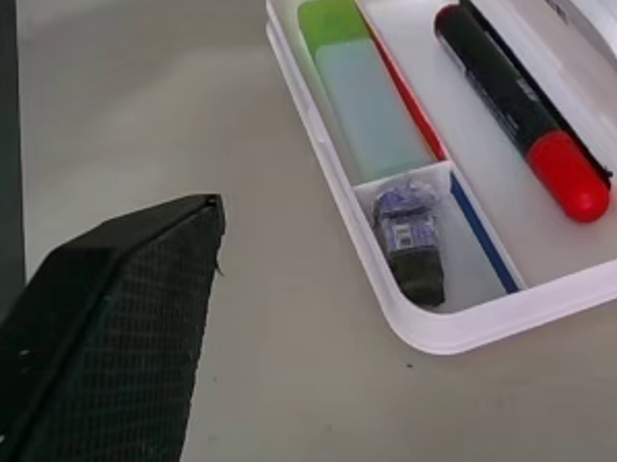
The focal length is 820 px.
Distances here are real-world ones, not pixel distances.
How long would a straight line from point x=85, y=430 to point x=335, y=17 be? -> ~11.5 inches
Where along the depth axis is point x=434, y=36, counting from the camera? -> ~13.3 inches
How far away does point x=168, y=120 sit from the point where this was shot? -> ~12.8 inches
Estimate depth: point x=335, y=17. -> ~13.4 inches
